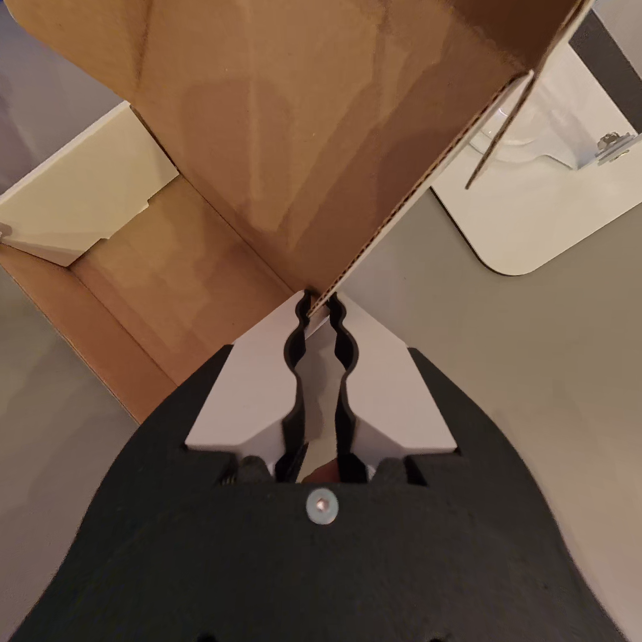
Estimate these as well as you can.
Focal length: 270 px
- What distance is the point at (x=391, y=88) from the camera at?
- 8 centimetres
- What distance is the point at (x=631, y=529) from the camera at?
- 18 centimetres
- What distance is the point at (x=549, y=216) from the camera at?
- 20 centimetres
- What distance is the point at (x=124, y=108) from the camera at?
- 14 centimetres
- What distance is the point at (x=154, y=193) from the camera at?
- 19 centimetres
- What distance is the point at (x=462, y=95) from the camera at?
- 7 centimetres
